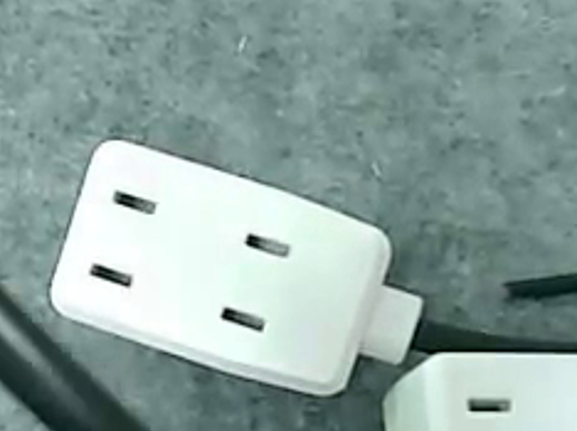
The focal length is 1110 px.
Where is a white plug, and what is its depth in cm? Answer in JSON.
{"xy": [198, 262], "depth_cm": 17.2}
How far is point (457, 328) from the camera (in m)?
0.19
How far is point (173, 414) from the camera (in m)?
0.19
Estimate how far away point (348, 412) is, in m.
0.19
